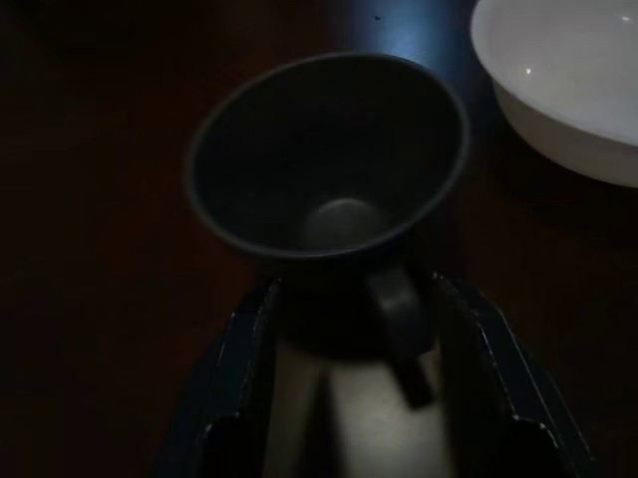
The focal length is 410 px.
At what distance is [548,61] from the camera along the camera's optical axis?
226 millimetres

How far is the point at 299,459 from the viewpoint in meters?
0.142

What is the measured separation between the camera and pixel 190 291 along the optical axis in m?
0.192

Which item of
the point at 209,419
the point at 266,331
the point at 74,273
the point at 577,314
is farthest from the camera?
the point at 74,273

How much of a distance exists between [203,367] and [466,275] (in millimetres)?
129

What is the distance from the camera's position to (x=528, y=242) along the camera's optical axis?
6.92 inches

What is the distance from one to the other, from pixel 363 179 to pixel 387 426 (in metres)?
0.102

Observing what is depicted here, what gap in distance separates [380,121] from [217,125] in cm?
6.7

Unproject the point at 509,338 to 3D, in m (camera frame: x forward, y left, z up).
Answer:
(0.076, -0.035, -0.019)

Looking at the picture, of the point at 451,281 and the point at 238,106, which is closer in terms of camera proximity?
the point at 451,281

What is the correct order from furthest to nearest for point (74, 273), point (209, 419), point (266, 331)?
point (74, 273) → point (266, 331) → point (209, 419)

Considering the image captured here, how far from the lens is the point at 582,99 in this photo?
21.5 centimetres

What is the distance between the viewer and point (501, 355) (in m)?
0.073

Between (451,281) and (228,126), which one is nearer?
(451,281)

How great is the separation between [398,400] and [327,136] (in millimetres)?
114

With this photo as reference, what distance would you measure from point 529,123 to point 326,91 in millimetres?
86

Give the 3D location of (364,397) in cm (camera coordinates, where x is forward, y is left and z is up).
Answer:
(15.0, -1.5, -5.9)

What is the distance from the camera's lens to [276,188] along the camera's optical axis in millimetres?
181

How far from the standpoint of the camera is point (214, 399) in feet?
0.217

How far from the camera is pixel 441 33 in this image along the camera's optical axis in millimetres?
276

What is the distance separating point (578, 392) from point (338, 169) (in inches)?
4.97

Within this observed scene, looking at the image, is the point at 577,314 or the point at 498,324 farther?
the point at 577,314

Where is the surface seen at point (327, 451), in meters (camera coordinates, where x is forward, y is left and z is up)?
(0.141, -0.002, -0.075)
